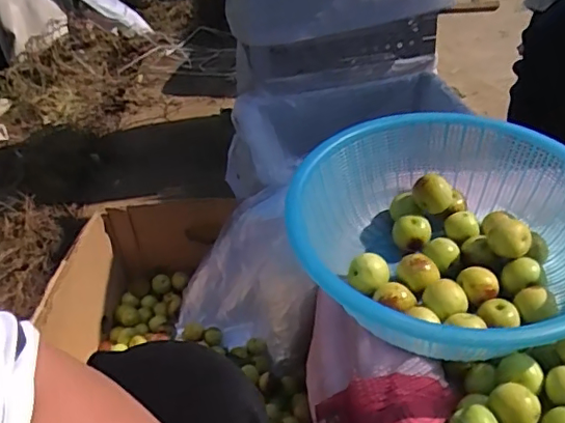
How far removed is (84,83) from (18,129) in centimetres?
32.9

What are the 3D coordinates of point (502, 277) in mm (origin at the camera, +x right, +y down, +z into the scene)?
(194, 58, 506)

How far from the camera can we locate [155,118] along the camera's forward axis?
172.7 centimetres

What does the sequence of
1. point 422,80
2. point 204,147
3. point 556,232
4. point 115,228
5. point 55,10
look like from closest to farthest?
1. point 556,232
2. point 115,228
3. point 422,80
4. point 204,147
5. point 55,10

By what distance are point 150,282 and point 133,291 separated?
0.114ft

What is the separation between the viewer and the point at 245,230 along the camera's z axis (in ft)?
3.03

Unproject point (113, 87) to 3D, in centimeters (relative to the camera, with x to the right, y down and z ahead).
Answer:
(-58.1, -42.7, 199.9)

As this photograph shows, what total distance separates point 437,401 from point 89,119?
154.1cm

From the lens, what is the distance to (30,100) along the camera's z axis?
187.6 cm

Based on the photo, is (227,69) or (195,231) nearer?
(195,231)

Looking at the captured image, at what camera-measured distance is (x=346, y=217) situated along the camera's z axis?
0.58 m

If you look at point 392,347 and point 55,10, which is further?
point 55,10

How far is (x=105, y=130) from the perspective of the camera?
1.75 metres

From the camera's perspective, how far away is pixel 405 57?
127.9 centimetres

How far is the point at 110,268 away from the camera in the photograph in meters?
1.03

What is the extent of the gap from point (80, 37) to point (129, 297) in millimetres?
1544

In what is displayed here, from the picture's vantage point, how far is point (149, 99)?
1863 mm

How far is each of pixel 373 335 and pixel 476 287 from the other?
9.8 centimetres

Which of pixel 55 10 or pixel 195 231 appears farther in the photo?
pixel 55 10

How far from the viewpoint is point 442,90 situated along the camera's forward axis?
3.807ft

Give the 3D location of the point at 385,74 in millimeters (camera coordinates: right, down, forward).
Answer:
(226, -300, 1256)

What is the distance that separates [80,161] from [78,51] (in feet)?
3.03

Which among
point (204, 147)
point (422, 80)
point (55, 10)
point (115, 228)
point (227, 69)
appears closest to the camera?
point (115, 228)
